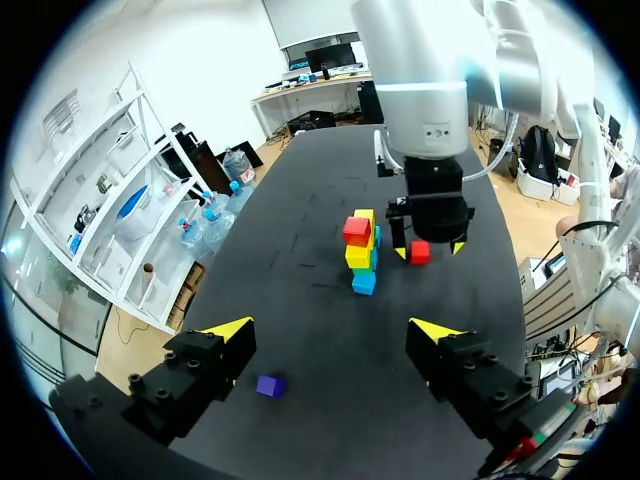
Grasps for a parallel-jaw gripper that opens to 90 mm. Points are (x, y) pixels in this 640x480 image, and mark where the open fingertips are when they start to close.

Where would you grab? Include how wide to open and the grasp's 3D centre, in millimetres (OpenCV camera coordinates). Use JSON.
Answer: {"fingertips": [[332, 247], [382, 252]], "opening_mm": 72, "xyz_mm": [38, 8, 291]}

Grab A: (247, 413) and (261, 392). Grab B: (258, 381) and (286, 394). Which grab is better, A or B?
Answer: B

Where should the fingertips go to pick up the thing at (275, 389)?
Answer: [[270, 402], [277, 369]]

